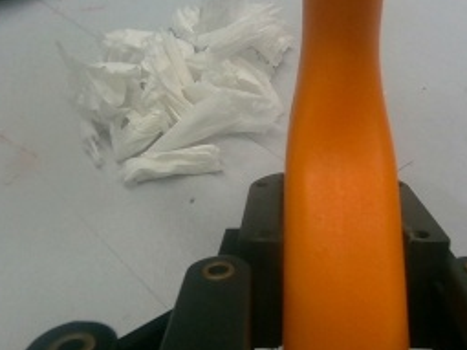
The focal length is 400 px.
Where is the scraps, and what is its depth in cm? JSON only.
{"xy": [178, 103], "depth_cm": 21.6}
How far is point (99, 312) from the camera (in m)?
0.181
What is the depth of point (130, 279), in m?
0.187
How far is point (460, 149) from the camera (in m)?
0.200
